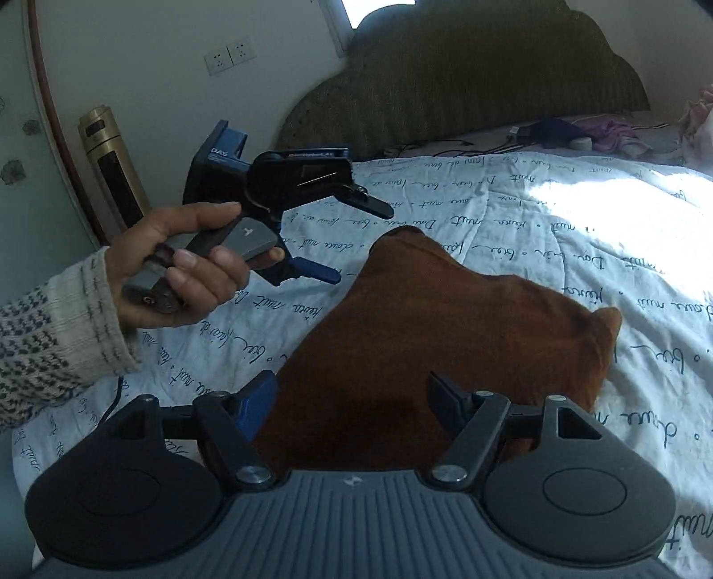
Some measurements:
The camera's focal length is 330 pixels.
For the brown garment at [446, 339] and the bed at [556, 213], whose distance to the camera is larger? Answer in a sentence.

It would be the bed.

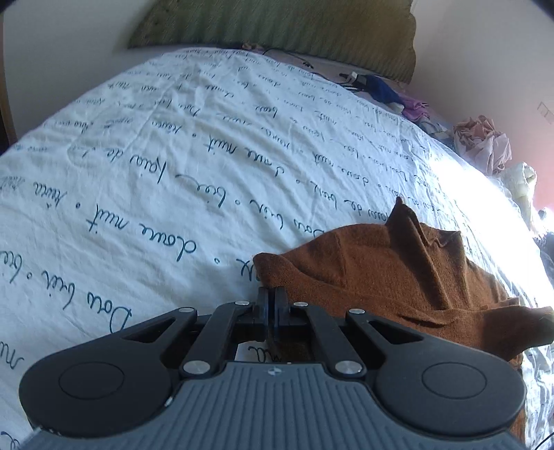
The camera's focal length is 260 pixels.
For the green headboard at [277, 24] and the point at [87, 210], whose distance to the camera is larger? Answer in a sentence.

It would be the green headboard at [277, 24].

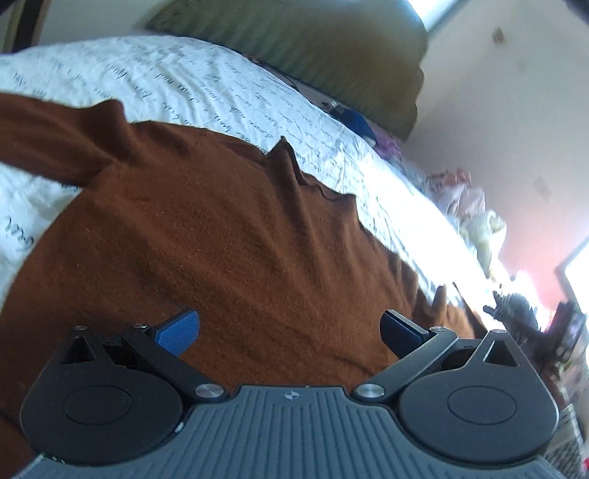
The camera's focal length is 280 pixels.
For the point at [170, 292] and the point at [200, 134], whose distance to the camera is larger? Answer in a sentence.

It would be the point at [200, 134].

